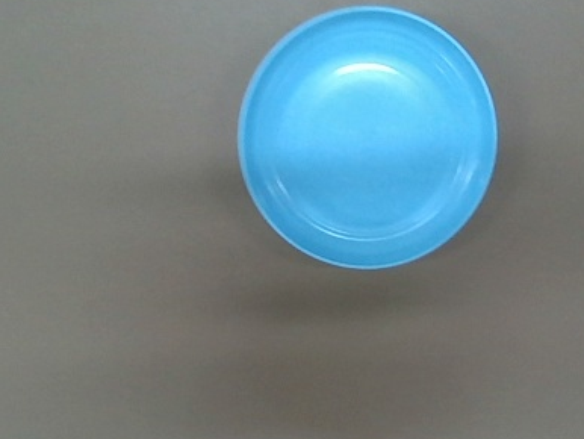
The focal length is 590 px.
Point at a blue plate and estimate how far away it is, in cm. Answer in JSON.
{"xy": [369, 140], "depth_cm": 46.5}
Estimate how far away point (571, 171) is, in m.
0.481
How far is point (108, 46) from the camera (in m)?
0.440
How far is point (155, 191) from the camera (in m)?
0.484
